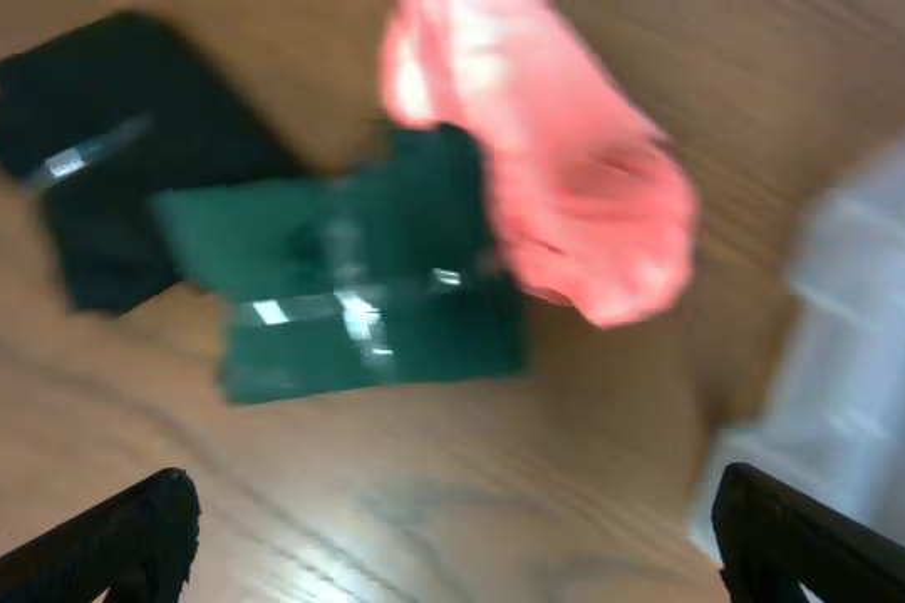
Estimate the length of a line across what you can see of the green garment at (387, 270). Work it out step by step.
Actual size ≈ 14.0 cm
Edges: (236, 311), (494, 242)
Apparent size = √((494 - 236)² + (311 - 242)²) = 267 px
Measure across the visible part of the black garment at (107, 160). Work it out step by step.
Actual size ≈ 12.4 cm
Edges: (39, 199), (232, 91)
Apparent size = √((232 - 39)² + (199 - 91)²) = 221 px
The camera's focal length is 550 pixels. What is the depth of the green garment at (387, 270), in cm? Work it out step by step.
Depth = focal length × actual size / apparent size = 550 × 14.0 / 267 = 28.8 cm
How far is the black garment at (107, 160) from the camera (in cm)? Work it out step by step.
Depth = focal length × actual size / apparent size = 550 × 12.4 / 221 = 30.9 cm
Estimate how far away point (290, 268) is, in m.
0.275
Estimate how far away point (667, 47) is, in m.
0.378
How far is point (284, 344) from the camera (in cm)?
28.6
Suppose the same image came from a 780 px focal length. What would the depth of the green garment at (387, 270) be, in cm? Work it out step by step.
Depth = focal length × actual size / apparent size = 780 × 14.0 / 267 = 40.9 cm
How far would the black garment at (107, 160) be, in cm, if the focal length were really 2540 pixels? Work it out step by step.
Depth = focal length × actual size / apparent size = 2540 × 12.4 / 221 = 142.5 cm
